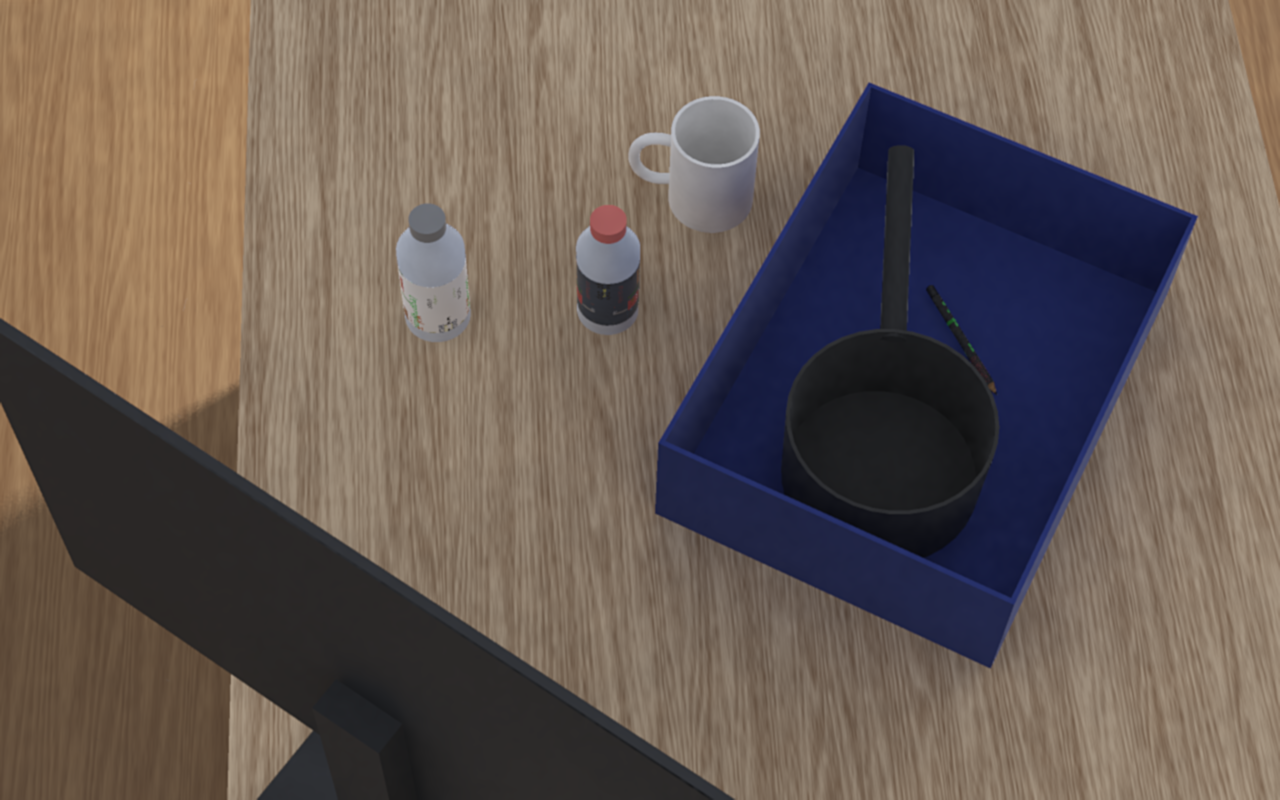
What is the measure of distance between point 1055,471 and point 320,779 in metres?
0.65

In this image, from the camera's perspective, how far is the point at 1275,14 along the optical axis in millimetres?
3358

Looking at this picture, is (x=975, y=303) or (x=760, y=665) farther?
(x=975, y=303)

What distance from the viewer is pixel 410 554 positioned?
186.2 cm

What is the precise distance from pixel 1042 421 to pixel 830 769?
0.36 meters

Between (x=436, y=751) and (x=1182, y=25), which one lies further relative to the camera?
(x=1182, y=25)

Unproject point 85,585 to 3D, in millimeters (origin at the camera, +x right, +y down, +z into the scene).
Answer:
(-695, 233, 2865)

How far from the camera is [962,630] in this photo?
1.79 meters

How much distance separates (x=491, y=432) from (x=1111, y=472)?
0.52 metres

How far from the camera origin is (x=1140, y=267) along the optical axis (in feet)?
6.50

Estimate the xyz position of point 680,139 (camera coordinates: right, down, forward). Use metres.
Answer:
(0.035, -0.228, 2.002)

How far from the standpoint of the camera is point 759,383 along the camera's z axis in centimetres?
194.5

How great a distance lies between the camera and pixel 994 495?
1894mm

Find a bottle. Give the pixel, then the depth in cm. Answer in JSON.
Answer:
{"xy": [608, 272], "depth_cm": 188.8}

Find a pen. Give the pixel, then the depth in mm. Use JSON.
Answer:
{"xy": [960, 336], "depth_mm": 1963}

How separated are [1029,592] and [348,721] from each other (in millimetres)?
626

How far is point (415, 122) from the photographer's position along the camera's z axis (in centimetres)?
208.2

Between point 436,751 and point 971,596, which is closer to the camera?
point 436,751

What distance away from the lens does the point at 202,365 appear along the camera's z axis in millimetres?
3029
